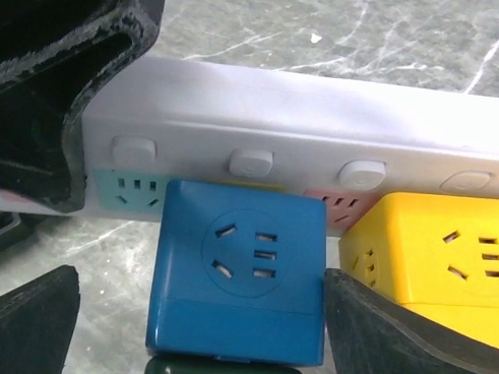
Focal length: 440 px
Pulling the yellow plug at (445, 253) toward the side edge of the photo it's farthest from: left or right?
Left.
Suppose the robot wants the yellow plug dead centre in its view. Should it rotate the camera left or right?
Right.
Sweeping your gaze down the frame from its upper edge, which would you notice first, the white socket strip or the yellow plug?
The white socket strip.
